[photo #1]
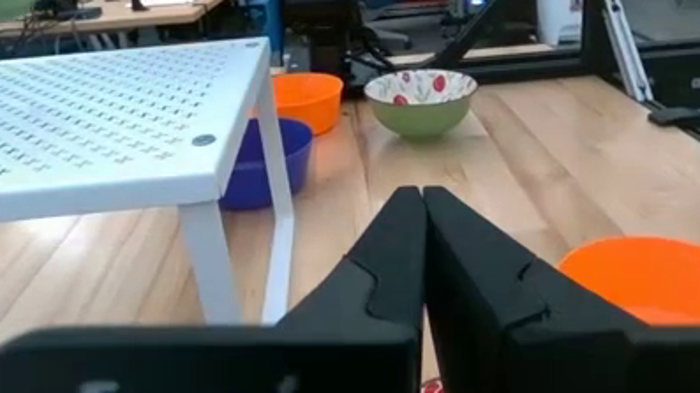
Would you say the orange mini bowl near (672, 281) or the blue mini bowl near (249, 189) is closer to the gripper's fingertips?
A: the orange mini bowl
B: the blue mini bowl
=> A: the orange mini bowl
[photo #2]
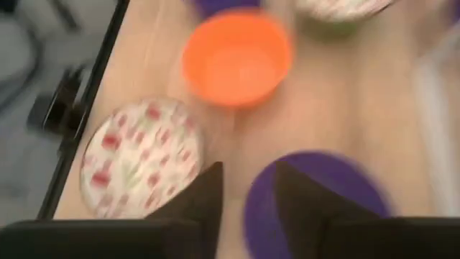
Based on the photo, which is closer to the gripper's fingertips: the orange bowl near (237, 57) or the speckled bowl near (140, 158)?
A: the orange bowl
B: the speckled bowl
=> B: the speckled bowl
